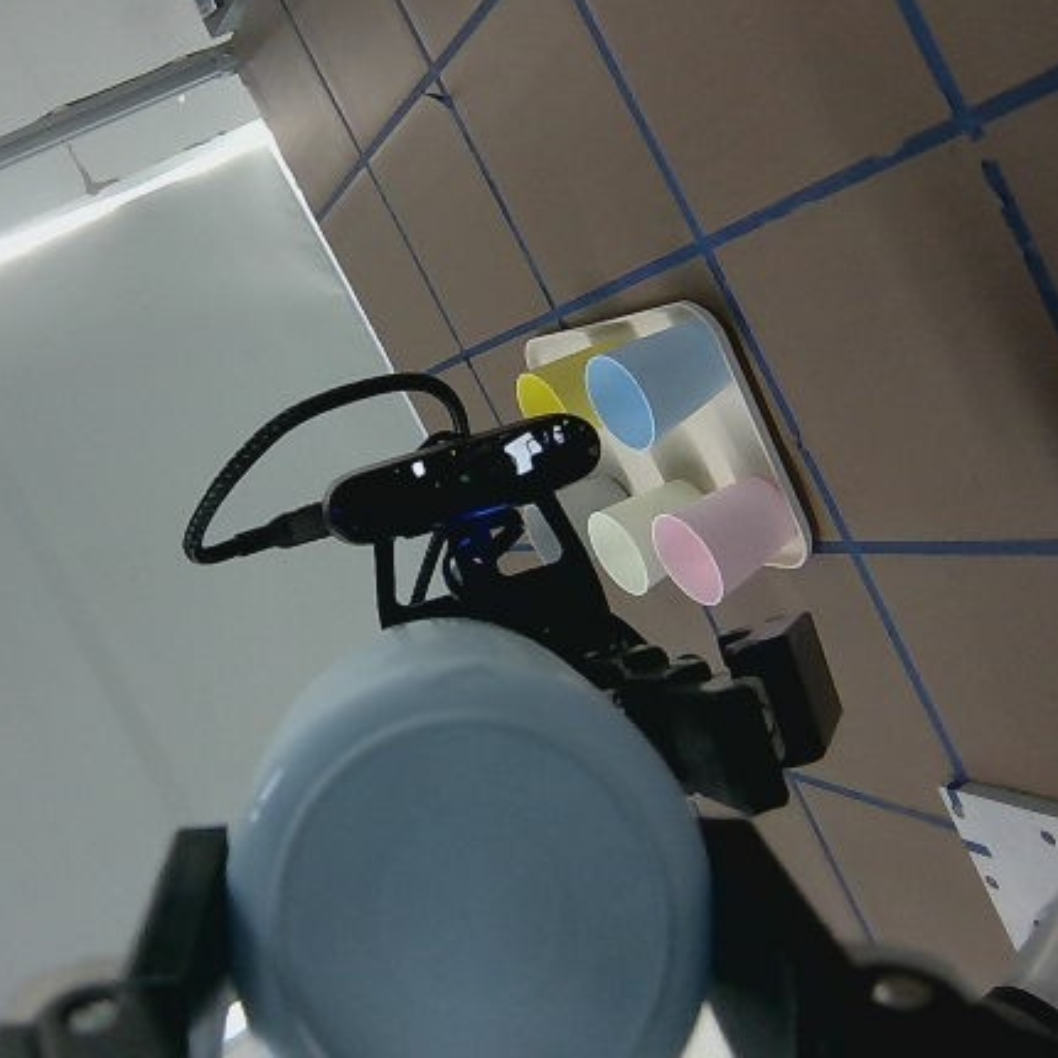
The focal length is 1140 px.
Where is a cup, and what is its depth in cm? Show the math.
Location: (712, 542)
Opposite edges: (667, 569), (790, 508)
Apparent size = √((790 - 667)² + (569 - 508)²) = 137 px
Physical size ≈ 10.3 cm
Distance = focal length × physical size / apparent size = 1140 × 10.3 / 137 = 85.7 cm
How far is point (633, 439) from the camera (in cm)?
84.4
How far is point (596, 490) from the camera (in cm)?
107.9
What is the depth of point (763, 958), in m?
0.128
